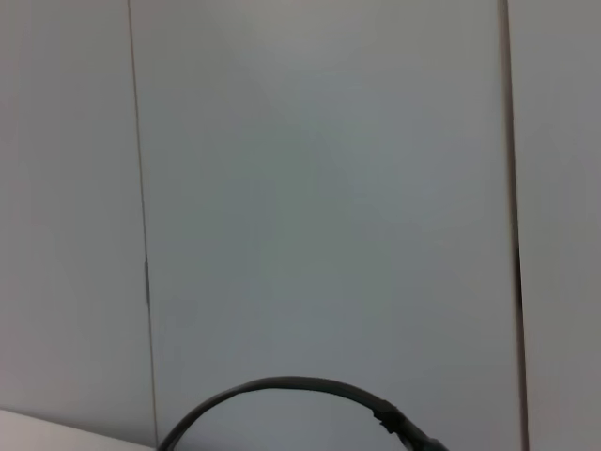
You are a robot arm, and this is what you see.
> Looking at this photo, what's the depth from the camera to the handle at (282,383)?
Roughly 20.7 in.
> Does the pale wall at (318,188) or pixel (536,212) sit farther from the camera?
The pale wall at (318,188).
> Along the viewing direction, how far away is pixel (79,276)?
Roughly 26.5 in.
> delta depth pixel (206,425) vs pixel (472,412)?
Roughly 6.2 in.
